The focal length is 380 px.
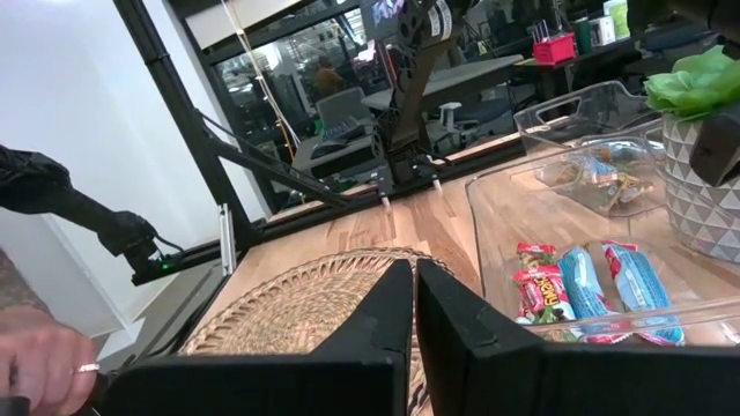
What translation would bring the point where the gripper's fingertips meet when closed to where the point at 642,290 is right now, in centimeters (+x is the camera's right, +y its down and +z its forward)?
(19.3, 4.5, 17.7)

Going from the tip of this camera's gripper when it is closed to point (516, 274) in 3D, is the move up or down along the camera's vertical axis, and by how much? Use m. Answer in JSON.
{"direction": "down", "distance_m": 0.046}

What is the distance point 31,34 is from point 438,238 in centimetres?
350.3

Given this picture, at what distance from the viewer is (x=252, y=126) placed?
11.992ft

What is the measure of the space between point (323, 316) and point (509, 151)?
52.0 cm

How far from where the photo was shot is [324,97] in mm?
3628

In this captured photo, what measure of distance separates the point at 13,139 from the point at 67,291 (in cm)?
107.3

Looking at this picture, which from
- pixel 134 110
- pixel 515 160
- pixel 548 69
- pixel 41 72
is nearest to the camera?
pixel 515 160

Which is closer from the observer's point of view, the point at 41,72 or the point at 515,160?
the point at 515,160

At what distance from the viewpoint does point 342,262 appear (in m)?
0.574

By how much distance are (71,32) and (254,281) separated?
11.225 feet

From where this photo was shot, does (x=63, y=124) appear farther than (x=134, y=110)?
No

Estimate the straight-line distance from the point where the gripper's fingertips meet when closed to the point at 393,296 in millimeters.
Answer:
31

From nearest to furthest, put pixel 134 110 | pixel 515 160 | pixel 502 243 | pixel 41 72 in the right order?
pixel 502 243 < pixel 515 160 < pixel 41 72 < pixel 134 110

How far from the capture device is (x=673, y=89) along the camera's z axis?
12.24 inches

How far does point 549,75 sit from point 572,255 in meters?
2.320

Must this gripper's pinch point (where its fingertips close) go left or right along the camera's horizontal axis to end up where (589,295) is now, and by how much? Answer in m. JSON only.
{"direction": "right", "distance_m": 0.160}

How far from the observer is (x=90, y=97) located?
9.432 feet

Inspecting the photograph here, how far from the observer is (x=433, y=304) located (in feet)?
0.257

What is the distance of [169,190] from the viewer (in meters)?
3.347

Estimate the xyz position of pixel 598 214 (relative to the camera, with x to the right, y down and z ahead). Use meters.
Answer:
(0.272, 0.007, 0.460)

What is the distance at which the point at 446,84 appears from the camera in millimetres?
1142

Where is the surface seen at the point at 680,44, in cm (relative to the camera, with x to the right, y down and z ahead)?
(178.1, -97.1, 218.6)

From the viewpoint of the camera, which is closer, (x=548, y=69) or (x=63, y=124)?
(x=548, y=69)

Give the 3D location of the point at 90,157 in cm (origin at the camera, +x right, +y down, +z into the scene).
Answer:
(-217.2, -38.4, 278.6)

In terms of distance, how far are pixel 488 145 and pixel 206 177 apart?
602 mm

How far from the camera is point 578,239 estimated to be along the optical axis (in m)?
0.425
